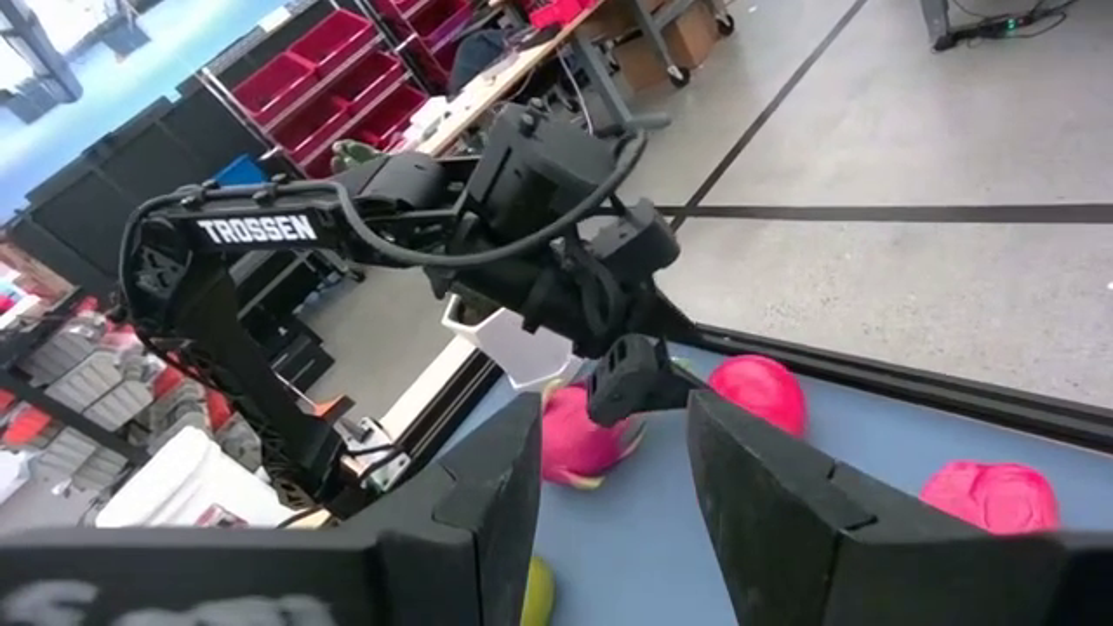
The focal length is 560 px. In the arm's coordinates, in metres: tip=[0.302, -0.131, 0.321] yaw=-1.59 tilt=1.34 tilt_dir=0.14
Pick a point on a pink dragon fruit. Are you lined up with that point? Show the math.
Pink dragon fruit: at (585, 449)
Going straight down, the gripper lands: below the picture
Error right in the picture: about -0.169 m
Error up in the picture: about 0.262 m
Picture right, in the arm's axes = (cos(yaw), sin(yaw)) = (cos(-1.59), sin(-1.59)) = (-0.019, -1.000)
Picture up, in the arm's axes = (-sin(yaw), cos(yaw)) = (1.000, -0.019)
Move = error right * picture right + error up * picture up = -0.169 * (-0.019, -1.000) + 0.262 * (1.000, -0.019) = (0.265, 0.164) m
Target = tip + move = (0.302, -0.131) + (0.265, 0.164) = (0.567, 0.033) m
Length of the move = sqrt(0.265^2 + 0.164^2) = 0.312 m
Lined up (within 0.02 m)? 0.312 >= 0.02, so no
